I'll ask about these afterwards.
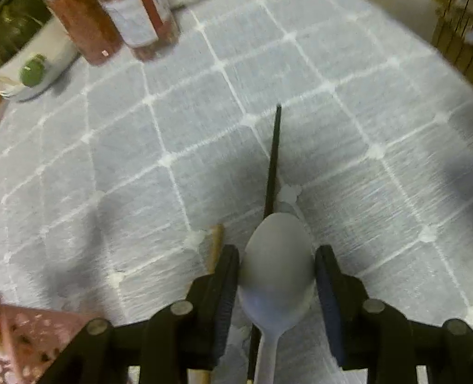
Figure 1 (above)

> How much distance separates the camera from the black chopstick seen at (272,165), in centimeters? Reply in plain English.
I'd estimate 19.9 centimetres.
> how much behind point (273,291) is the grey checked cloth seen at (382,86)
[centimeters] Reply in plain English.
Around 9.3 centimetres, I think.
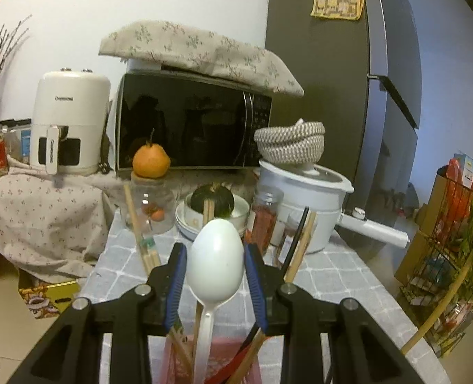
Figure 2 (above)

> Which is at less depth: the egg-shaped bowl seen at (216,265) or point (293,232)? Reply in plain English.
The nearer one is the egg-shaped bowl seen at (216,265).
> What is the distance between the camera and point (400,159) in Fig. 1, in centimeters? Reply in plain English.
Close to 17.9 centimetres.
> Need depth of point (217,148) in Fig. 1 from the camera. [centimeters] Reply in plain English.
Depth: 21.4 centimetres.
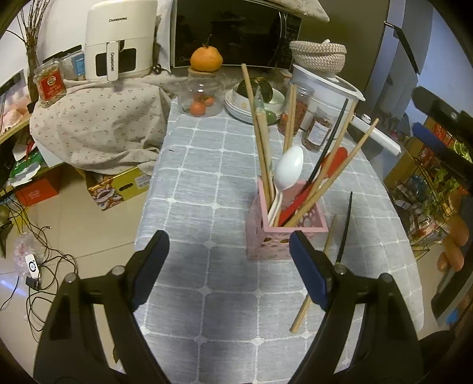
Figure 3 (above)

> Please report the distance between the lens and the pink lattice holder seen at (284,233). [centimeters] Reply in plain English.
17.0 centimetres.
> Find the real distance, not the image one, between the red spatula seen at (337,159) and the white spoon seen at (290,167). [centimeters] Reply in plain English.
About 6.9 centimetres, straight-line.
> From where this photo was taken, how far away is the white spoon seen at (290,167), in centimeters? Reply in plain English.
Close to 18.4 centimetres.
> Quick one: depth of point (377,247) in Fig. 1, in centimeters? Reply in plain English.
I'd say 16.4 centimetres.
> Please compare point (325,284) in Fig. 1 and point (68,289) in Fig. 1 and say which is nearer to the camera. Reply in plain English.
That would be point (325,284) in Fig. 1.
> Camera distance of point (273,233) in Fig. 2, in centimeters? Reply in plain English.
About 44.9 centimetres.
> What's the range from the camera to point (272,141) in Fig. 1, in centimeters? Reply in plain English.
Maybe 20.5 centimetres.
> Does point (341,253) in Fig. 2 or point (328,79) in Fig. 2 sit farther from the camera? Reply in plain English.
Point (328,79) in Fig. 2 lies farther out.
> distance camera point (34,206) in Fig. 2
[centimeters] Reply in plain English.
Looks like 34.3 centimetres.
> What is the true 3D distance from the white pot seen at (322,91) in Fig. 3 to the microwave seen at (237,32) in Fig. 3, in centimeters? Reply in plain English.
Somewhere around 30.6 centimetres.
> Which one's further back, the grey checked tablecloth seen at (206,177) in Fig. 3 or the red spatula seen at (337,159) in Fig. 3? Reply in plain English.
The grey checked tablecloth is further.
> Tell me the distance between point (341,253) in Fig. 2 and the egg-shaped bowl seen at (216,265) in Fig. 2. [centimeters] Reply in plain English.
They're about 48.7 centimetres apart.
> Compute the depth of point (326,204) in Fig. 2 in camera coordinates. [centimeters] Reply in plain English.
Its depth is about 41.1 centimetres.
